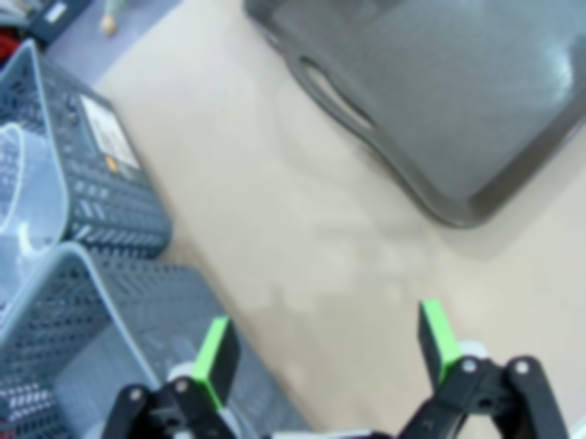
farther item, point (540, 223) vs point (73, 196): Point (540, 223).
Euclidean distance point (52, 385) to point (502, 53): 59.9 cm.
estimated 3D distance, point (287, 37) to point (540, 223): 26.2 cm.
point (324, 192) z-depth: 25.1 cm.
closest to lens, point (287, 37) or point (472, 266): Point (472, 266).
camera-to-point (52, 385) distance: 29.9 cm.
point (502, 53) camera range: 22.1 cm.
